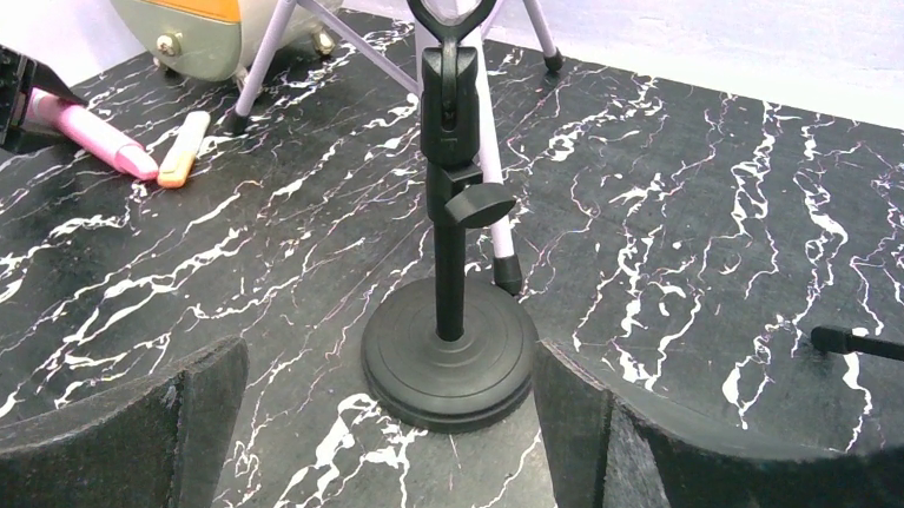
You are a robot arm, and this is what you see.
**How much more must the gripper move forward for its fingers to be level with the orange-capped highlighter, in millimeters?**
303

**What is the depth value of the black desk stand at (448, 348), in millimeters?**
308

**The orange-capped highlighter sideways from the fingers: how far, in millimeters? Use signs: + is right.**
-207

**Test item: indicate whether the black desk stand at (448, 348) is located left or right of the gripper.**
right

